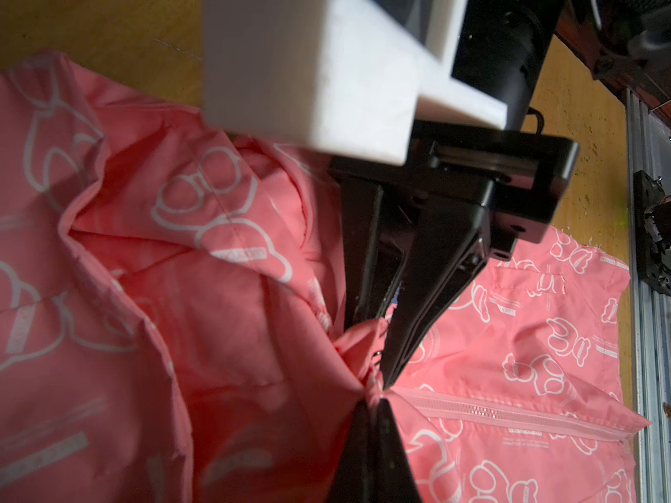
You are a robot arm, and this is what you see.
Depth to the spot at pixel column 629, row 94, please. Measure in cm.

50.1 centimetres

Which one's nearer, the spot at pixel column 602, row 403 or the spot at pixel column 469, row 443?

the spot at pixel column 469, row 443

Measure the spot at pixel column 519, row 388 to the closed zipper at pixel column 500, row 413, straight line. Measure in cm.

2.4 centimetres

